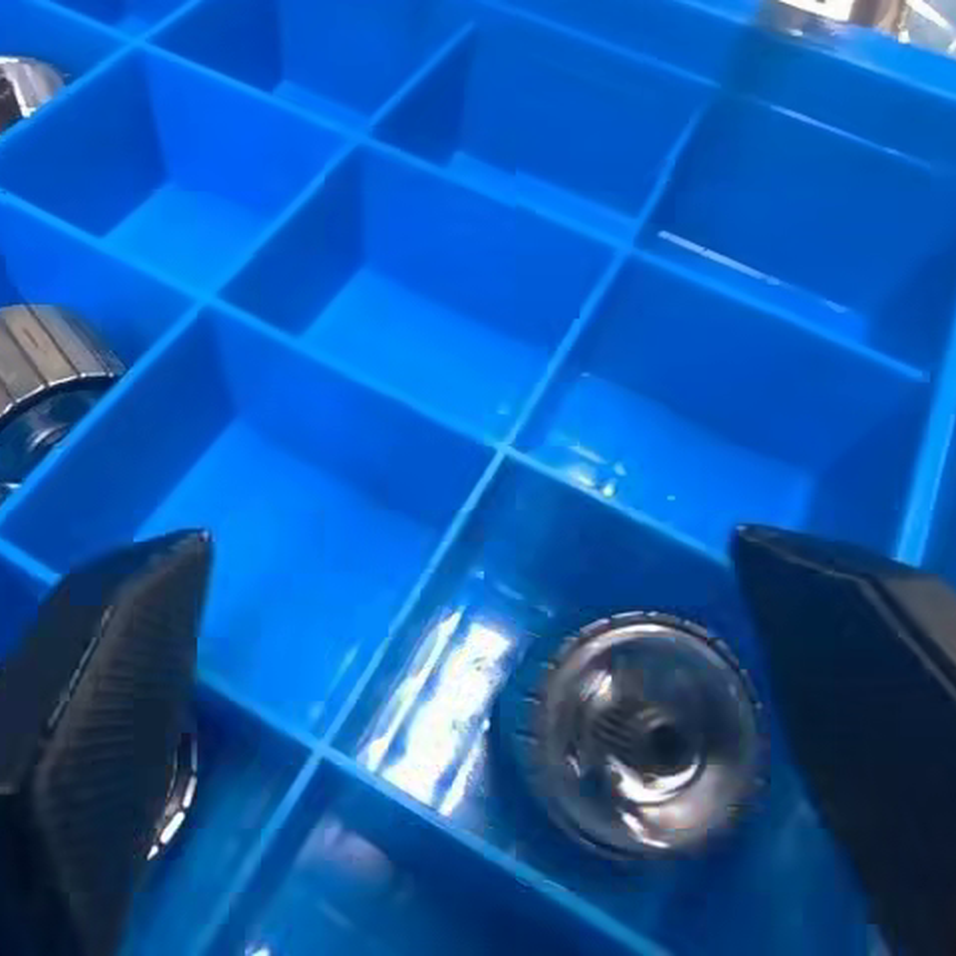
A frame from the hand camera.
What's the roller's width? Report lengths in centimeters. 3.2cm
